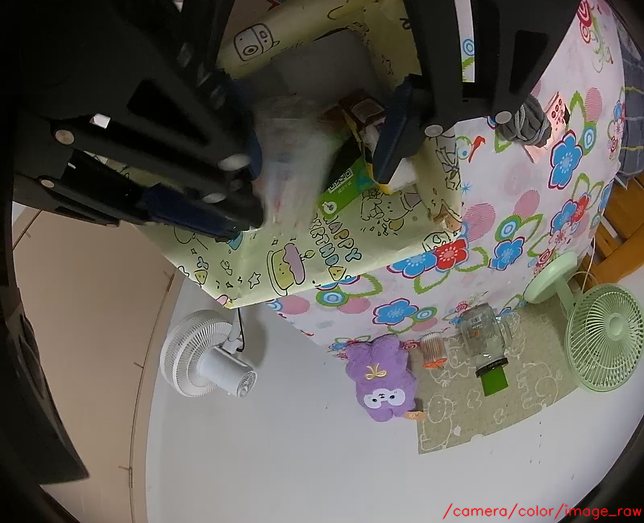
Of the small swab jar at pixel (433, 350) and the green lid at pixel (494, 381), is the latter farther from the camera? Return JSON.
{"value": false}

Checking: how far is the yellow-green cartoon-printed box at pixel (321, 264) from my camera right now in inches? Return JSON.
{"value_in": 7.0}

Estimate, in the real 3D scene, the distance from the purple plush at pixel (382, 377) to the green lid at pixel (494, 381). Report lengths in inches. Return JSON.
{"value_in": 9.1}

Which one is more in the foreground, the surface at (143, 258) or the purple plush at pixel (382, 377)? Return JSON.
{"value": "purple plush at pixel (382, 377)"}

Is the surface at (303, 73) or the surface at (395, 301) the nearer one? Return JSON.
{"value": "surface at (303, 73)"}

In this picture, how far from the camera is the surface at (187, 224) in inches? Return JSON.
{"value_in": 4.6}

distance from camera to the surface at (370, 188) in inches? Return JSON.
{"value_in": 7.9}

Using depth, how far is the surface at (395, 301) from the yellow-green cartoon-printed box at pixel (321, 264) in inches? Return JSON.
{"value_in": 9.7}

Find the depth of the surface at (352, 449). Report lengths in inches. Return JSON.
{"value_in": 17.5}

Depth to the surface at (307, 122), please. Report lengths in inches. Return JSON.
{"value_in": 5.7}

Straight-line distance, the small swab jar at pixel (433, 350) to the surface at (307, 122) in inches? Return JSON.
{"value_in": 20.3}

